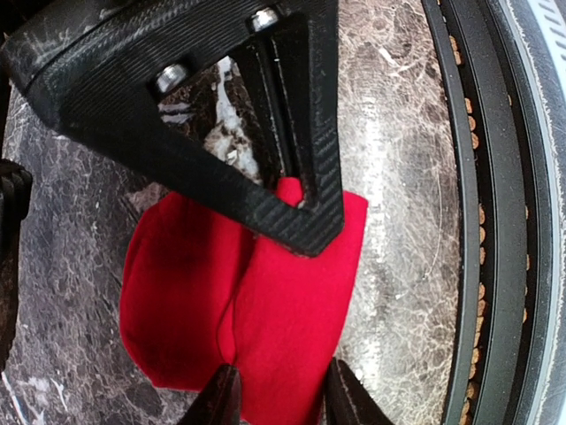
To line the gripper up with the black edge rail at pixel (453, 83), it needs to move 7.8 centimetres right.
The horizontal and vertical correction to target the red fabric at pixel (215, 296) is 2.3 centimetres left and 1.6 centimetres up.
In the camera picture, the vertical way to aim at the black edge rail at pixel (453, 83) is up.
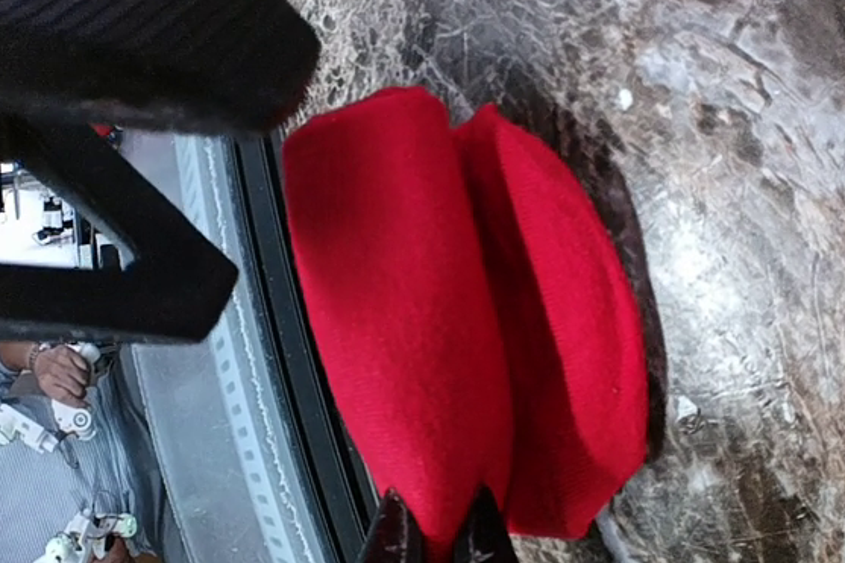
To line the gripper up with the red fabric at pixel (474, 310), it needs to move 0.5 centimetres right.
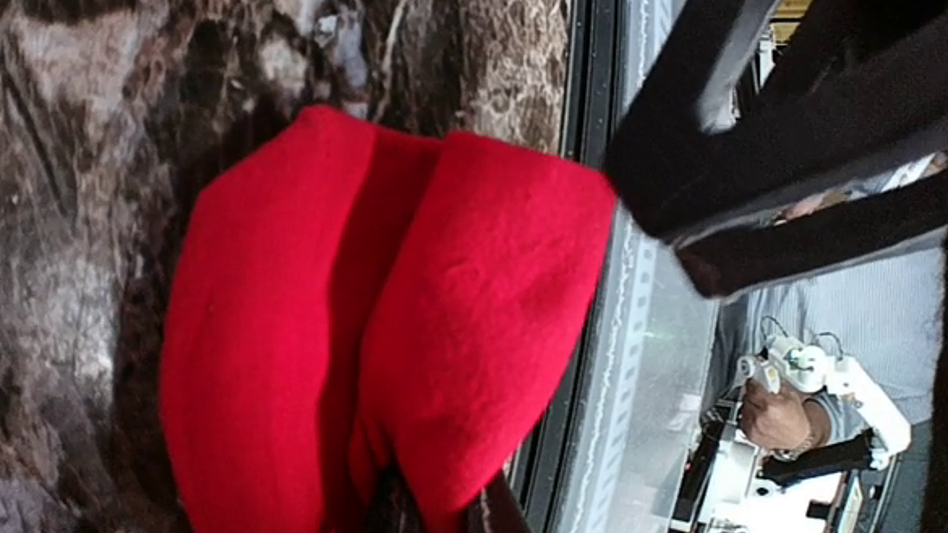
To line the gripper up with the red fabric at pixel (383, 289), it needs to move 0.9 centimetres left.
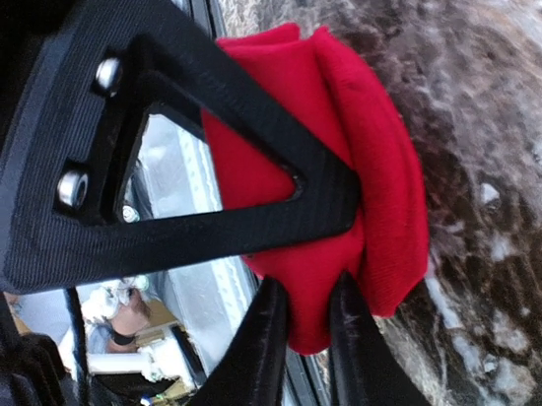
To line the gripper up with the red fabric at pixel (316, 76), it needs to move 0.1 centimetres right.
